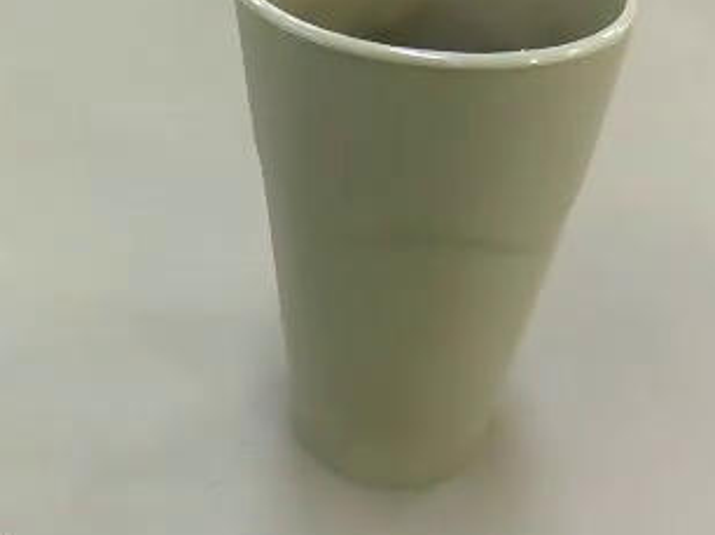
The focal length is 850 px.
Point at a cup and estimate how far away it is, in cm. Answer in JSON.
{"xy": [466, 115], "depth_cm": 14.5}
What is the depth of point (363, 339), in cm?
20.6
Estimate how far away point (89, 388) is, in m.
0.294
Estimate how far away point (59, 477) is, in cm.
27.1
